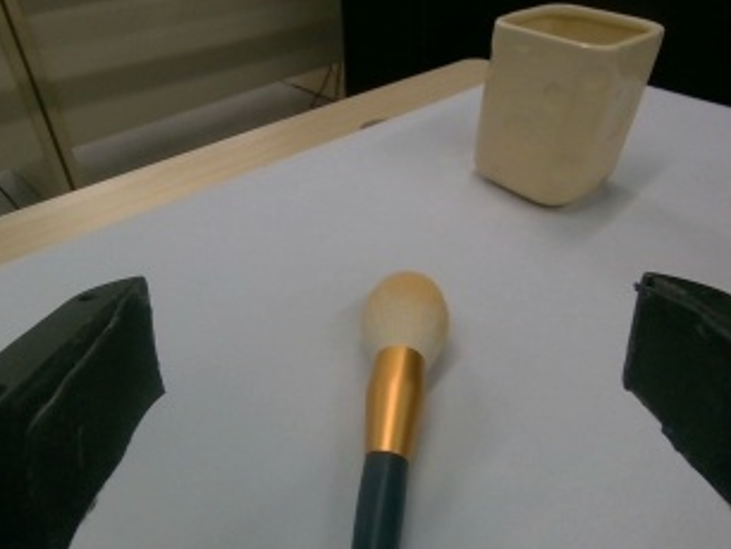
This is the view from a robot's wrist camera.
Q: For this photo, is the brush at (404,318) or the cup at (572,53) closer to the camera?
A: brush
Q: real length of the gold ferrule at (397,378)? I need it in cm. Number only.
A: 4.3
Q: What's the 3D distance the brush at (404,318) to the cup at (572,53)? I need it in cm. Number only.
A: 18.4
Q: Tell me if the cup at (572,53) would slide into a 20 centimeters opening without touching the sides. (Y/N)
A: Y
